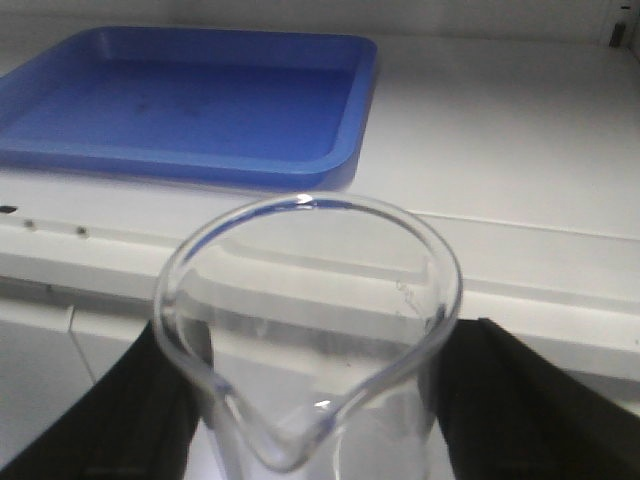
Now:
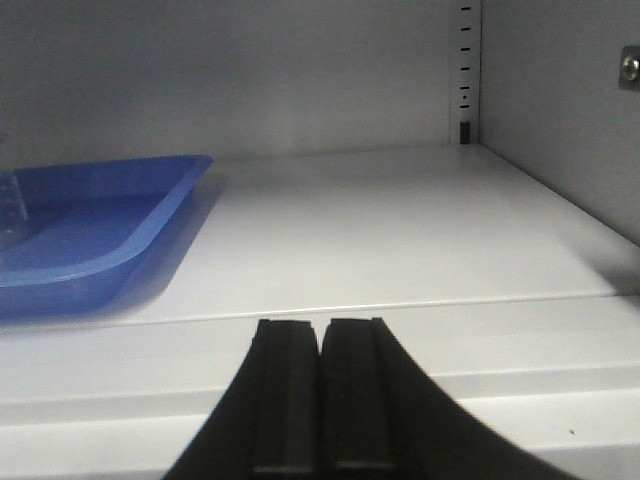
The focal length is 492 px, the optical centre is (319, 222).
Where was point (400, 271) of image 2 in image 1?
[538, 190]
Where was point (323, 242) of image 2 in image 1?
[473, 149]
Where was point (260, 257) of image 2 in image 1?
[421, 155]
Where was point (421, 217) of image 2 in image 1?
[561, 136]
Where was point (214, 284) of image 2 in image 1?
[389, 175]
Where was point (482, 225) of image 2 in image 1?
[615, 154]
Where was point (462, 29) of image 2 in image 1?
out of view
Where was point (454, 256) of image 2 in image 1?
[585, 183]
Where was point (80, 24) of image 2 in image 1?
out of view
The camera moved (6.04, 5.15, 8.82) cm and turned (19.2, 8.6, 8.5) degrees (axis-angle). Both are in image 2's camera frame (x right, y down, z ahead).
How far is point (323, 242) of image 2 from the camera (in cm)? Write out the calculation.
Match in image 1: (473, 149)
Lens distortion: small
Corrected for the turn = (473, 149) rotated by (-19.2, -8.6, -8.5) degrees = (395, 299)
Disparity in x = 395 - 323 = 72 px
Pixels from centre = 395 - 319 = 76 px
Depth = (focal length * move right - pixels from centre * move ahead) / disparity = (492 * 6.04 - 76 * 8.82) / 72 = (2971.68 - 670.32) / 72 = 2301.36 / 72 = 32.0 cm
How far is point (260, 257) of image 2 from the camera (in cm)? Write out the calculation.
Match in image 1: (421, 155)
Lens distortion: small
Corrected for the turn = (421, 155) rotated by (-19.2, -8.6, -8.5) degrees = (347, 312)
Disparity in x = 347 - 260 = 87 px
Pixels from centre = 347 - 319 = 28 px
Depth = (focal length * move right - pixels from centre * move ahead) / disparity = (492 * 6.04 - 28 * 8.82) / 87 = (2971.68 - 246.96) / 87 = 2724.72 / 87 = 31.3 cm
